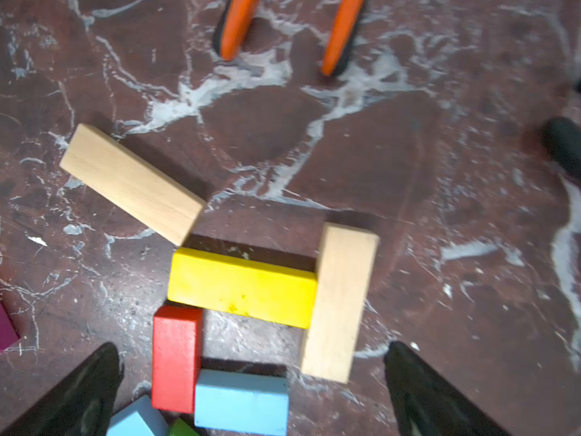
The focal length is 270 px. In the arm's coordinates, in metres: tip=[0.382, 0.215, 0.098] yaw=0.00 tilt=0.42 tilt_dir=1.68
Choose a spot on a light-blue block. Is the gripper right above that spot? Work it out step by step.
Light-blue block: at (242, 403)
Spot straight below the gripper: (258, 282)
Gap right in the image: about -0.009 m
Gap up in the image: about -0.075 m
Image right, in the arm's axes = (cos(yaw), sin(yaw)) = (cos(0.00), sin(0.00)) = (1.000, 0.000)
Image up, in the arm's axes = (-sin(yaw), cos(yaw)) = (0.000, 1.000)
Move = gap right * image right + gap up * image up = -0.009 * (1.000, 0.000) + (-0.075) * (0.000, 1.000) = (-0.009, -0.075) m
Target = tip + move = (0.382, 0.215) + (-0.009, -0.075) = (0.373, 0.140) m
Distance to move = sqrt((-0.009)^2 + (-0.075)^2) = 0.076 m
Lined up (within 0.02 m)? 0.076 >= 0.02, so no
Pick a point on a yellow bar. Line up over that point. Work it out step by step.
Yellow bar: at (213, 281)
Spot straight below the gripper: (258, 282)
Gap right in the image: about -0.028 m
Gap up in the image: about 0.000 m
Image right, in the arm's axes = (cos(yaw), sin(yaw)) = (cos(0.00), sin(0.00)) = (1.000, 0.000)
Image up, in the arm's axes = (-sin(yaw), cos(yaw)) = (0.000, 1.000)
Move = gap right * image right + gap up * image up = -0.028 * (1.000, 0.000) + 0.000 * (0.000, 1.000) = (-0.028, 0.000) m
Target = tip + move = (0.382, 0.215) + (-0.028, 0.000) = (0.354, 0.215) m
Distance to move = sqrt((-0.028)^2 + 0.000^2) = 0.028 m
Lined up to begin with (within 0.02 m)? 0.028 >= 0.02, so no
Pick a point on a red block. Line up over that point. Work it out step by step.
Red block: at (178, 322)
Spot straight below the gripper: (258, 282)
Gap right in the image: about -0.051 m
Gap up in the image: about -0.026 m
Image right, in the arm's axes = (cos(yaw), sin(yaw)) = (cos(0.00), sin(0.00)) = (1.000, 0.000)
Image up, in the arm's axes = (-sin(yaw), cos(yaw)) = (0.000, 1.000)
Move = gap right * image right + gap up * image up = -0.051 * (1.000, 0.000) + (-0.026) * (0.000, 1.000) = (-0.051, -0.026) m
Target = tip + move = (0.382, 0.215) + (-0.051, -0.026) = (0.331, 0.189) m
Distance to move = sqrt((-0.051)^2 + (-0.026)^2) = 0.057 m
Lined up to begin with (within 0.02 m)? 0.057 >= 0.02, so no
